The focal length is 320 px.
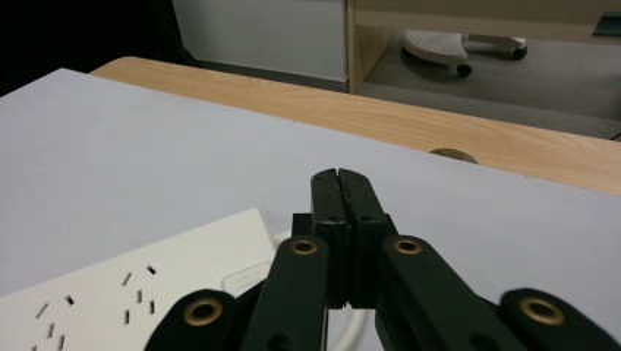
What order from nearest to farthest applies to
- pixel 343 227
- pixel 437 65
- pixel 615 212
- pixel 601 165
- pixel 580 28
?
pixel 343 227, pixel 615 212, pixel 601 165, pixel 580 28, pixel 437 65

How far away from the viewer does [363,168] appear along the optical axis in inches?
10.27

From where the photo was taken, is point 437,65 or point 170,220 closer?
point 170,220

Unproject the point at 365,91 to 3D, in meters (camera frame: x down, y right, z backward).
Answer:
(-0.399, 0.264, -1.515)

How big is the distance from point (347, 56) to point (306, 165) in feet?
3.995

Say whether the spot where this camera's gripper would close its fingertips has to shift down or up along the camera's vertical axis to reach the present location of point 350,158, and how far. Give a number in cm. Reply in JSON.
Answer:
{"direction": "up", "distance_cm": 2.1}

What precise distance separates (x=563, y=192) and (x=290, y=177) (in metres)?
0.200

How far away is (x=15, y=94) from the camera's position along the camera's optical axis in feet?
1.390

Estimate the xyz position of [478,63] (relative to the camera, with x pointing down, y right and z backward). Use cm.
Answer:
(-56.8, 85.4, -160.7)

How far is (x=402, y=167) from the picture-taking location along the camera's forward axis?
10.15 inches

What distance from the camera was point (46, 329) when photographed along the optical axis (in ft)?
0.533

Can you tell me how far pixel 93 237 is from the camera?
0.235 meters

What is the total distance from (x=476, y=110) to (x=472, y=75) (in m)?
0.311

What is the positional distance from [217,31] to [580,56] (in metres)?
1.790

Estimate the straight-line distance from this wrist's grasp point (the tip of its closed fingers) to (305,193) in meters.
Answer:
0.136

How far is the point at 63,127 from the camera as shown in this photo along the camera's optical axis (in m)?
0.350

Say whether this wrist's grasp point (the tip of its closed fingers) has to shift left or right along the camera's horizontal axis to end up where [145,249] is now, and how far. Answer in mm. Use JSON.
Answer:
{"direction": "left", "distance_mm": 109}

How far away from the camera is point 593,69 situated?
1.478m

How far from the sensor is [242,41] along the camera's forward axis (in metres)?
1.485

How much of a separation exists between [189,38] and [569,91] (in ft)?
5.786

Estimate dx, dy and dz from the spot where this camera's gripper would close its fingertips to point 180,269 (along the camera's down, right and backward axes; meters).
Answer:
(0.047, -0.082, -0.068)

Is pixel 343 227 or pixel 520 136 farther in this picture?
pixel 520 136

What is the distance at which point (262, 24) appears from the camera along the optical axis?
1.390m

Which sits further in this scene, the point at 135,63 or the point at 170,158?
the point at 135,63

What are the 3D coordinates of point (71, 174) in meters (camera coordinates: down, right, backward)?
(0.000, -0.220, -0.291)

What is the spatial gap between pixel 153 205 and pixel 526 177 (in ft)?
0.950

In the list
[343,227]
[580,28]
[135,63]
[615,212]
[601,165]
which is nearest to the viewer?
[343,227]
